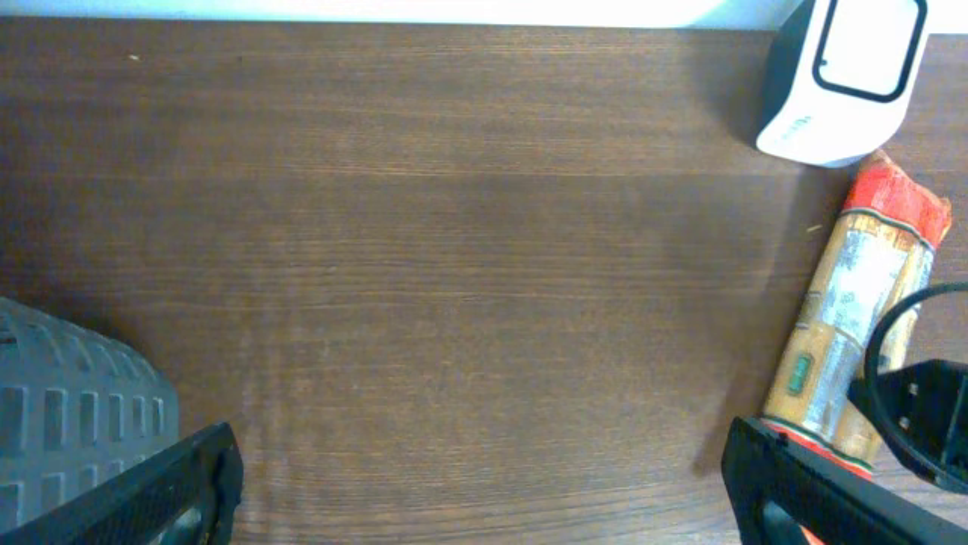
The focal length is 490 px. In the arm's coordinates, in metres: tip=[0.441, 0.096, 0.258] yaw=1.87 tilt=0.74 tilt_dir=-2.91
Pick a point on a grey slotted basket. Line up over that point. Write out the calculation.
Grey slotted basket: at (88, 401)
Where the gripper would land: (461, 422)
Error right in the picture ≈ -0.179 m
Error up in the picture ≈ 0.009 m
Picture right, in the arm's axes = (cos(yaw), sin(yaw)) = (cos(1.87), sin(1.87)) = (-0.295, 0.956)
Picture up, in the arm's axes = (-sin(yaw), cos(yaw)) = (-0.956, -0.295)
Move = error right · picture right + error up · picture up = -0.179 · (-0.295, 0.956) + 0.009 · (-0.956, -0.295) = (0.044, -0.174) m
Target = tip + move = (0.441, 0.096) + (0.044, -0.174) = (0.485, -0.078) m
Length of the move = √(0.044² + (-0.174)²) = 0.179 m
Lined up before moving (within 0.02 m)? 0.179 ≥ 0.02, so no
